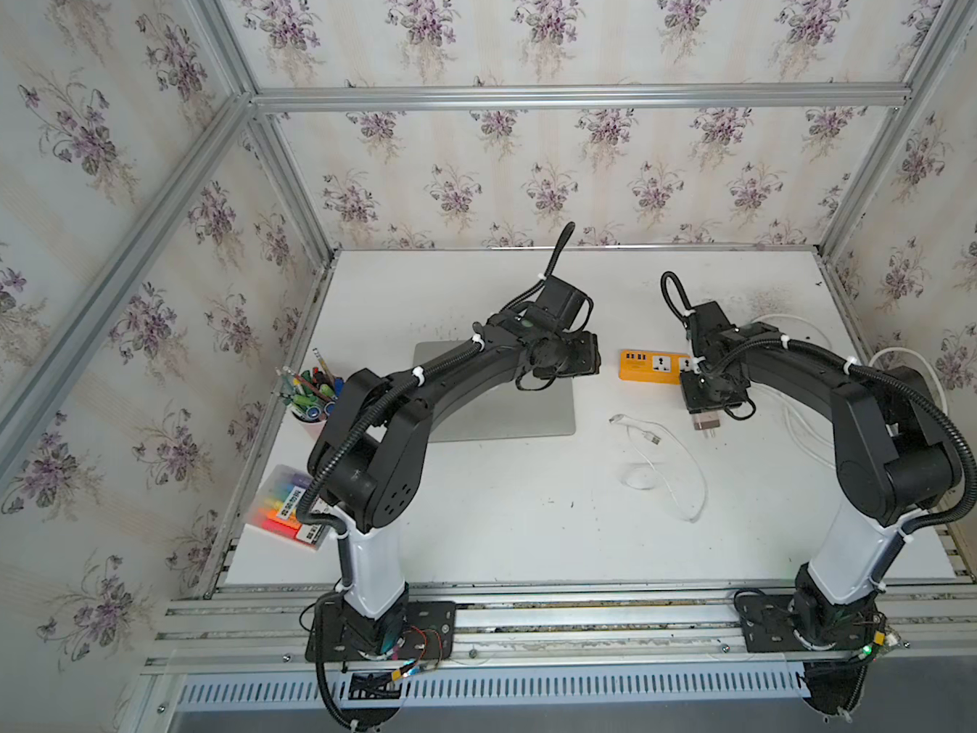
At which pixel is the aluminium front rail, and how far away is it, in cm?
(500, 626), 75.4 cm
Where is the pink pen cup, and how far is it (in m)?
(311, 395), 0.868 m
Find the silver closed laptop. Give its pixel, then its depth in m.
(549, 412), 0.957 m
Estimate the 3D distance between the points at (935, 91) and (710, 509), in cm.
82.6
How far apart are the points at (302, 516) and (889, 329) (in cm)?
107.5
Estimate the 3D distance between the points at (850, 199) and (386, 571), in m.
1.111
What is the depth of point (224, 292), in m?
0.912
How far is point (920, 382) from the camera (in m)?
0.512
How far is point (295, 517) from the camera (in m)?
0.438
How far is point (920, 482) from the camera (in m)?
0.487
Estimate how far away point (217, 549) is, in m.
0.850
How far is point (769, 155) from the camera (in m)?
1.097
